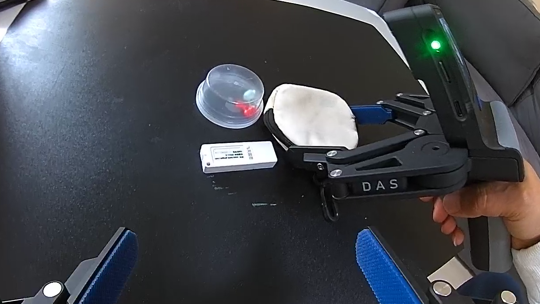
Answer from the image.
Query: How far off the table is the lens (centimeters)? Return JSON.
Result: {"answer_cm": 17.2}
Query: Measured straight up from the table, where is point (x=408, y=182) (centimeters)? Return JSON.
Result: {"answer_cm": 8.2}
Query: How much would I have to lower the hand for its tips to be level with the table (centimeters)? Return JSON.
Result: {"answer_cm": 4.8}
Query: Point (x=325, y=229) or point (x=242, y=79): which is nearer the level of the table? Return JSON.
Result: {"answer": "point (x=325, y=229)"}
